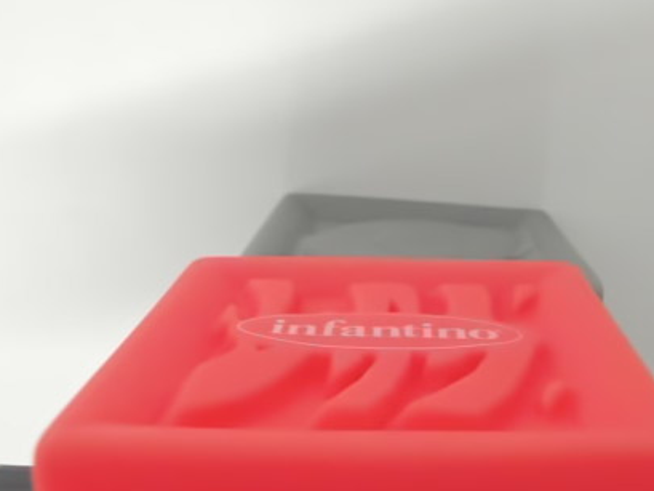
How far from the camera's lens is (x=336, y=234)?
0.148 meters

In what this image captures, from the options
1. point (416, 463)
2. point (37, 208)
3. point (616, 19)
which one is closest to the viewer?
point (416, 463)

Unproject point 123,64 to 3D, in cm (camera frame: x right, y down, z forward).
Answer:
(-3.9, -3.5, 16.5)

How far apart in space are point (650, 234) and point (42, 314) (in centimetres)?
12.9

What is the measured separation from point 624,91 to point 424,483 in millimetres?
112

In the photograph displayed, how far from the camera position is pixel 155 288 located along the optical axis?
176 mm

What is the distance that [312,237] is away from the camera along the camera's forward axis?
0.145m

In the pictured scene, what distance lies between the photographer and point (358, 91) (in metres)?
0.161

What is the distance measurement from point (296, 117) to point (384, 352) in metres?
0.087

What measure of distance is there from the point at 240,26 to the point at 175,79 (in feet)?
0.055

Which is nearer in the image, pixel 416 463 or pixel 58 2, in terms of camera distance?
pixel 416 463

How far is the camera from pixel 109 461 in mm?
70

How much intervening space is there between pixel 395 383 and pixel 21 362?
127 mm

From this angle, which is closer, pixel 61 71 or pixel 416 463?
pixel 416 463

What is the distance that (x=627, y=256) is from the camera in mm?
163

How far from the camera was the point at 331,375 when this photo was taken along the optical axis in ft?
0.272

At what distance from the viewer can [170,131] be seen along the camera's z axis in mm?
167

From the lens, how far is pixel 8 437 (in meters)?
0.188

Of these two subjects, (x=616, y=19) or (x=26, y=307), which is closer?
(x=616, y=19)

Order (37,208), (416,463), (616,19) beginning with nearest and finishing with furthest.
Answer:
(416,463), (616,19), (37,208)

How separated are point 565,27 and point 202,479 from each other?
0.388 ft

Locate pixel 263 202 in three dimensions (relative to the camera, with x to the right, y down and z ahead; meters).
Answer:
(-0.013, -0.009, 0.169)

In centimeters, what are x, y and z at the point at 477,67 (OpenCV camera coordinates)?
(2.9, -3.5, 15.7)
